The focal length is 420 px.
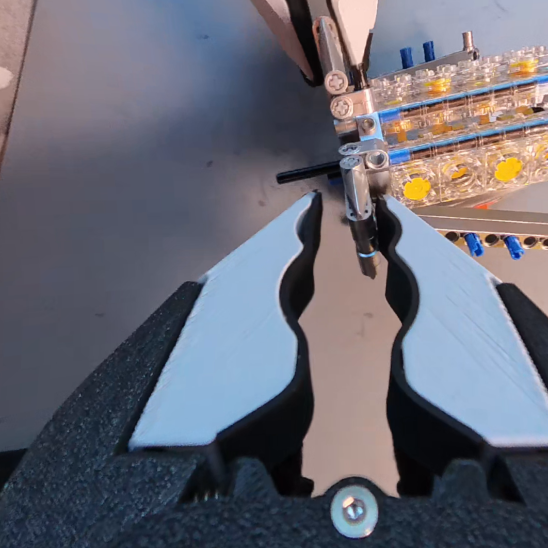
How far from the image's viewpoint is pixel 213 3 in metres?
0.231

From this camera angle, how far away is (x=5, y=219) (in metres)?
0.237

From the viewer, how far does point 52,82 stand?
0.240 metres

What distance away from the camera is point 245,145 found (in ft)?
0.732

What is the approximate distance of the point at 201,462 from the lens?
0.067m

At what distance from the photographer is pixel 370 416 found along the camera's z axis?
0.203 m

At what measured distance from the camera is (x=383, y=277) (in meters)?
0.207

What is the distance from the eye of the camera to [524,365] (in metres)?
0.070

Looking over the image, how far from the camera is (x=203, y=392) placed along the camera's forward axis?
0.076m
